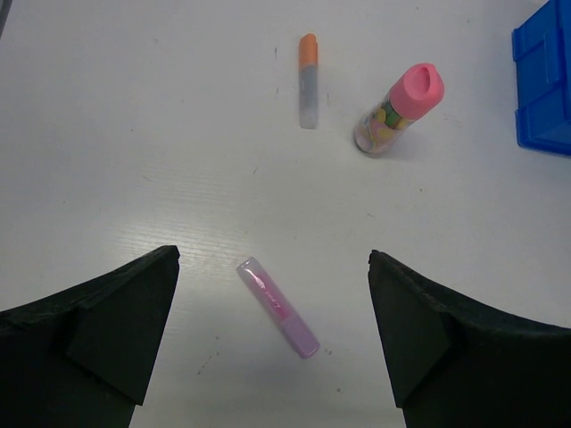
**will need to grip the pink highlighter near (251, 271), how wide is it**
Around 2.3 centimetres across.

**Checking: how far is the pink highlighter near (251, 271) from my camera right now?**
Roughly 36.3 centimetres.

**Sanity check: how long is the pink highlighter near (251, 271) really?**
My estimate is 11.6 centimetres.

